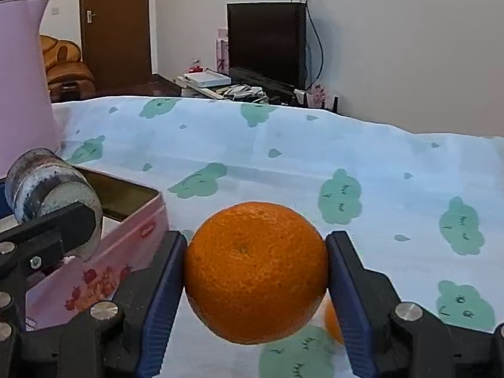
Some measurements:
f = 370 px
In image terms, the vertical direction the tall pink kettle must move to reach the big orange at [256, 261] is down.
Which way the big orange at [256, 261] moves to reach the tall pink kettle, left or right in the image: left.
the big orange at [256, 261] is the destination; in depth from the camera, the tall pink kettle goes closer
